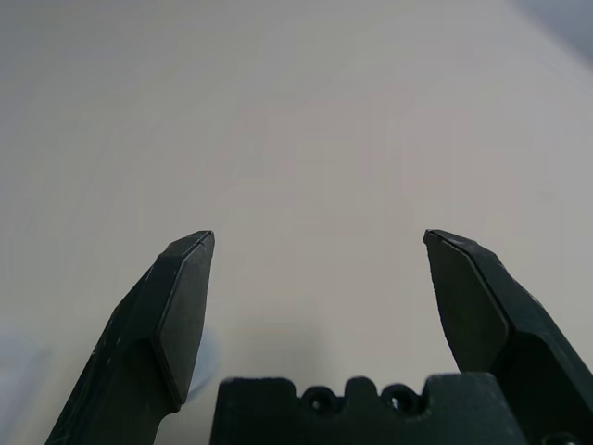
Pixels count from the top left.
Query: Which one's nearer, pixel (524, 262) or pixel (221, 162)?
Result: pixel (524, 262)
Query: Now determine: pixel (290, 246) or pixel (105, 350), which is farther from the camera?
Result: pixel (290, 246)
Query: I need to know which of pixel (187, 188) and pixel (277, 107) is farther from the camera.
Result: pixel (277, 107)
Query: distance from camera to pixel (377, 209) in centimetres? Just the number.
Result: 30.0
Query: Let me check the distance from pixel (377, 209) to pixel (524, 262). Answer in centimetres. Just the number.
Result: 11.1
Query: Measure pixel (187, 188) to pixel (277, 107), straight line. Answer in centimetres. Just the number.
Result: 16.8
Query: Pixel (221, 162) is how far from pixel (290, 246) in centimetres? Just the number.
Result: 13.5
